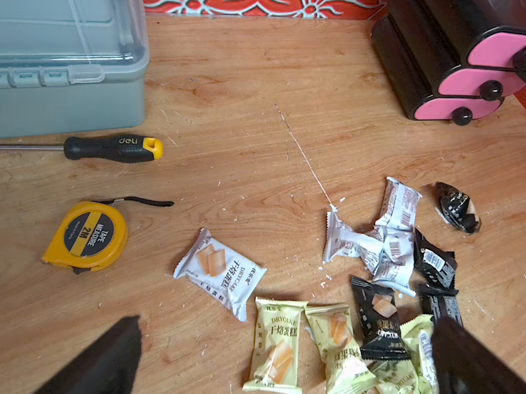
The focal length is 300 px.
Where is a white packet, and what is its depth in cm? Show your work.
Location: (209, 257)
Opposite edges: (188, 251), (251, 293)
Apparent span = √((251 - 188)² + (293 - 251)²) = 76 px
Actual span ≈ 7.6 cm
Distance from the camera = focal length · actual span / apparent span = 300 · 7.6 / 76 = 30.0 cm
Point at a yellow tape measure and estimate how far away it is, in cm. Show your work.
Location: (86, 246)
Opposite edges: (80, 203), (124, 248)
Apparent span = √((124 - 80)² + (248 - 203)²) = 63 px
Actual span ≈ 6.2 cm
Distance from the camera = focal length · actual span / apparent span = 300 · 6.2 / 63 = 29.5 cm
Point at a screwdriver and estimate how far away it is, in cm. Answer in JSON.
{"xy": [124, 147], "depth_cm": 32.7}
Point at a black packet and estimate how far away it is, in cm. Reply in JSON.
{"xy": [373, 298], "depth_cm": 33.0}
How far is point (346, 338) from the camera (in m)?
0.286
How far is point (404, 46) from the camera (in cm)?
50.5
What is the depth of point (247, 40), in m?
0.505
